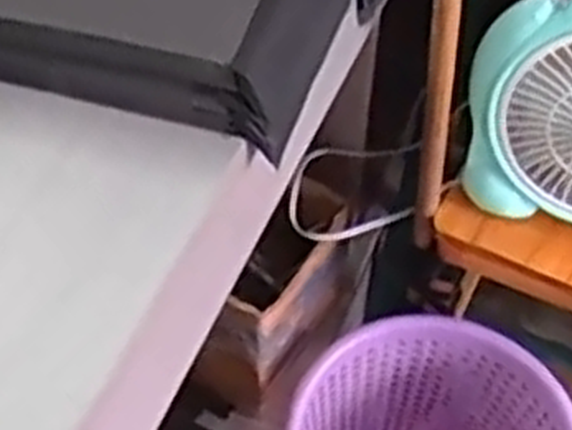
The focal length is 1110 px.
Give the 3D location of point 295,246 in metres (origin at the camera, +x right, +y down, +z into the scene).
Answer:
(0.010, 0.031, 1.100)

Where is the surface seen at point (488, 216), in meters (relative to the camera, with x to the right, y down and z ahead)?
(0.182, 0.001, 1.000)

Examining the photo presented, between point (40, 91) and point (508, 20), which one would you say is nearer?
point (40, 91)

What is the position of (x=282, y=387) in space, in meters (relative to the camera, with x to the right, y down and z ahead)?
(-0.003, 0.178, 1.147)

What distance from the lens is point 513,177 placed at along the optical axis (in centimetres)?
97.2

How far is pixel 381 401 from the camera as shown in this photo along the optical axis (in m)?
1.163

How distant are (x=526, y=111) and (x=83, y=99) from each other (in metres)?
0.409

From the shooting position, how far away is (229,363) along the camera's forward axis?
109.9cm

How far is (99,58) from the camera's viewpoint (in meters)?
0.638

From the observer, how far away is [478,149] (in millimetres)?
974

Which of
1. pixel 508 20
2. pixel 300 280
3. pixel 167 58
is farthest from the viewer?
pixel 300 280

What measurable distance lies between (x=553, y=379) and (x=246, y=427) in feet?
0.980

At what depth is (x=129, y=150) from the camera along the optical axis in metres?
0.650

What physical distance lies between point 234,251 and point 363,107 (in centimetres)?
43.9

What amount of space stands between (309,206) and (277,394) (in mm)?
197

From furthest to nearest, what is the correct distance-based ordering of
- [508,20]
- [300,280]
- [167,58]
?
1. [300,280]
2. [508,20]
3. [167,58]

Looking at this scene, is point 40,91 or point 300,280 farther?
point 300,280

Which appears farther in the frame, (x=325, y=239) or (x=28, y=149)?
(x=325, y=239)

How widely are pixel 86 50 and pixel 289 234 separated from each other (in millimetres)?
494

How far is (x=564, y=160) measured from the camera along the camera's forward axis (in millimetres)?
939

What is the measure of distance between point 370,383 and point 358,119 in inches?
10.42

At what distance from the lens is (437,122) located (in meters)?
0.944

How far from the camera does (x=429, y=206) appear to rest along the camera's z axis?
1.007 metres
